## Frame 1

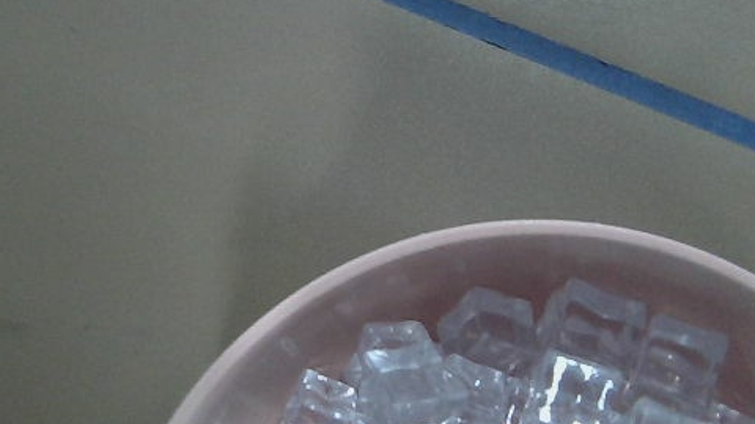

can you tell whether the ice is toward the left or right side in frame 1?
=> right
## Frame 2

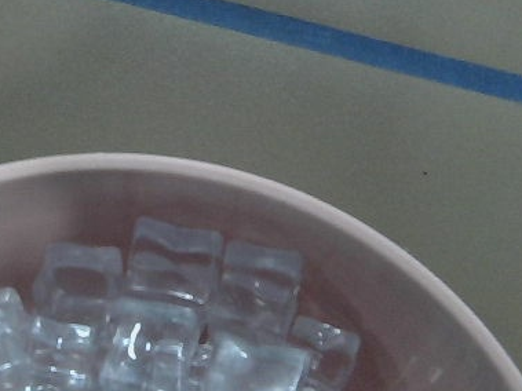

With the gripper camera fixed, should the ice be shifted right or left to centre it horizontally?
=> right
